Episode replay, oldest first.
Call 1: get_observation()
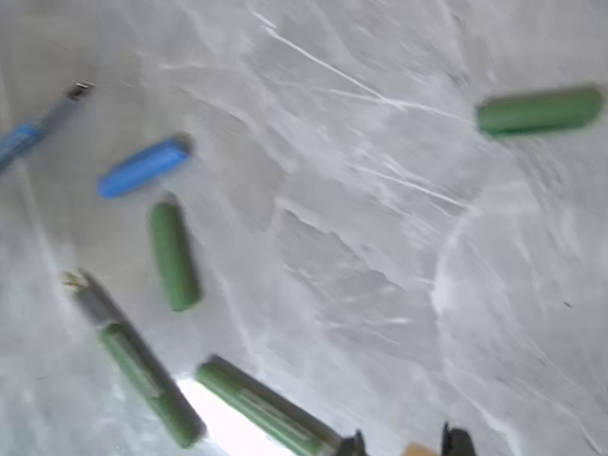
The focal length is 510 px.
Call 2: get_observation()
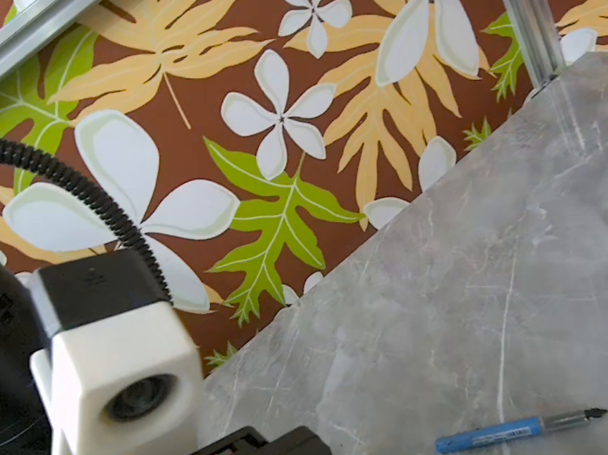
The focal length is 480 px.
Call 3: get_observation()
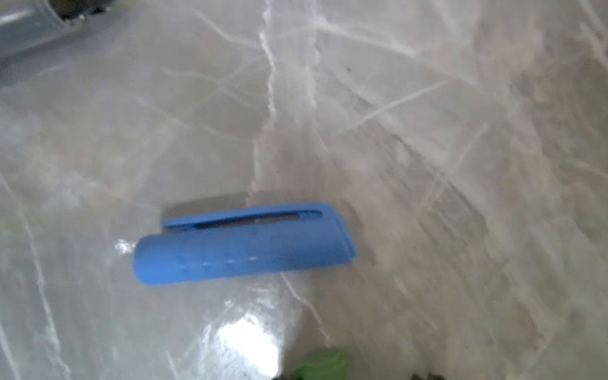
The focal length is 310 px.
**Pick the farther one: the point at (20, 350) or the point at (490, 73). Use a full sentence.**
Comparing the point at (20, 350) with the point at (490, 73), the object at greater depth is the point at (20, 350).

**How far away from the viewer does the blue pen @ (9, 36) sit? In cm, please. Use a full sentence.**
The depth of the blue pen @ (9, 36) is 9.9 cm.

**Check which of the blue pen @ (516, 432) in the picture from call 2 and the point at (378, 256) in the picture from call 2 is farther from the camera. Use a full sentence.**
Between the point at (378, 256) in the picture from call 2 and the blue pen @ (516, 432) in the picture from call 2, the one that lies farther from the camera is the point at (378, 256) in the picture from call 2.

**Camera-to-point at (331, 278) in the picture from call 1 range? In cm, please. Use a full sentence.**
The camera sees the point at (331, 278) in the picture from call 1 at a depth of 27.4 cm.

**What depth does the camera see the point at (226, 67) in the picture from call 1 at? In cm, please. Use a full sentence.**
The distance from the camera to the point at (226, 67) in the picture from call 1 is 30.8 cm.

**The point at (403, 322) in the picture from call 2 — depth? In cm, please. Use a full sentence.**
The picture puts the point at (403, 322) in the picture from call 2 at a depth of 48.7 cm.

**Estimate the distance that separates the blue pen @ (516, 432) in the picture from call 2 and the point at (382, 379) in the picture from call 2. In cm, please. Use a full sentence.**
The estimated distance from the point at (382, 379) in the picture from call 2 to the blue pen @ (516, 432) in the picture from call 2 is 15.0 cm.

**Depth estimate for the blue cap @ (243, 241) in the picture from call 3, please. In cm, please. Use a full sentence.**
The camera is separated from the blue cap @ (243, 241) in the picture from call 3 by 8.5 cm.

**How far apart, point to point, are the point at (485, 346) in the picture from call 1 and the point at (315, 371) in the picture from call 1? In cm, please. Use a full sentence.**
The point at (315, 371) in the picture from call 1 lies at a distance from the point at (485, 346) in the picture from call 1 of about 8.8 cm.

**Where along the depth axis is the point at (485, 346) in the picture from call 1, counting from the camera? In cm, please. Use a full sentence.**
The depth of the point at (485, 346) in the picture from call 1 is 23.9 cm.

